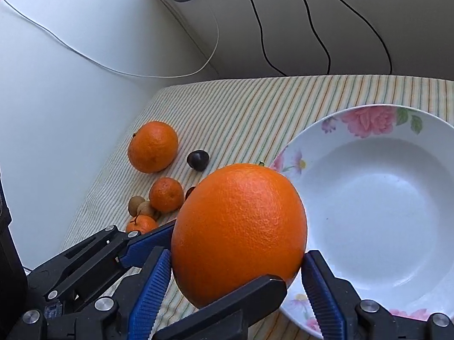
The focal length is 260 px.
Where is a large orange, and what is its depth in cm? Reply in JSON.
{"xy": [240, 226], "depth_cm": 10.2}
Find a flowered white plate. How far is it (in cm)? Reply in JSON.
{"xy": [399, 197], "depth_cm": 16.4}
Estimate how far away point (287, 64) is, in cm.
46.4
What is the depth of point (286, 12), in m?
0.358
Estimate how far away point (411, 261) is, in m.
0.138
